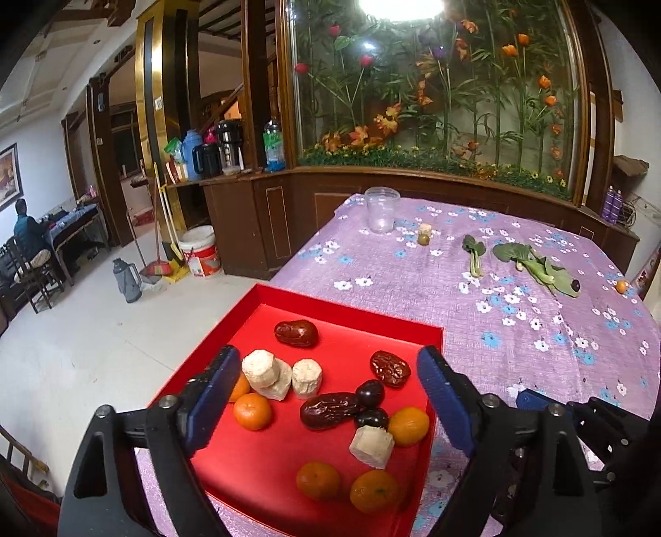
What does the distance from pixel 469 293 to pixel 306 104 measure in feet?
4.634

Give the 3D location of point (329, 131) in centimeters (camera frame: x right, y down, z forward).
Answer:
(-0.3, -84.7, 130.0)

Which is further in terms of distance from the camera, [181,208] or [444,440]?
[181,208]

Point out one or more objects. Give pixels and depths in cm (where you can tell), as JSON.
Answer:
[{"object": "green olive-like fruit", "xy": [422, 238], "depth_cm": 47.6}, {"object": "purple flowered cloth", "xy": [475, 331], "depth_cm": 28.6}, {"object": "dark grape", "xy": [575, 284]}, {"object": "orange", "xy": [621, 286]}, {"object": "clear plastic jar", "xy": [381, 210]}, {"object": "red tray", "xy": [355, 318], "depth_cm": 28.7}]

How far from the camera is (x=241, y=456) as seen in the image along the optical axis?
16.8 centimetres

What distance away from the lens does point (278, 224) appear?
1.573 m

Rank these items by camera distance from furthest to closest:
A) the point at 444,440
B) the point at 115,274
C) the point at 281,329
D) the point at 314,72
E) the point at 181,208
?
the point at 181,208
the point at 115,274
the point at 314,72
the point at 281,329
the point at 444,440

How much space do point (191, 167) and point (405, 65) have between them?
4.737ft

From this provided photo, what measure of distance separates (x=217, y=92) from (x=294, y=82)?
2.843ft

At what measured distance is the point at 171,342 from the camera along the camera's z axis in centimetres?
126.6

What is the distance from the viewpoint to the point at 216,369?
0.090 m

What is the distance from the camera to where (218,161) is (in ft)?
4.715

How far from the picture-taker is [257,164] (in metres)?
1.442

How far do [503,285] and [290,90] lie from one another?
1455 millimetres

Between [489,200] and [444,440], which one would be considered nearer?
[444,440]

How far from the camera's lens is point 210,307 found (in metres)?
1.526

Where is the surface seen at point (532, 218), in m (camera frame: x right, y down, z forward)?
(1.173, -0.344, 1.095)

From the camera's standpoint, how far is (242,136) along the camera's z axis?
1.517m
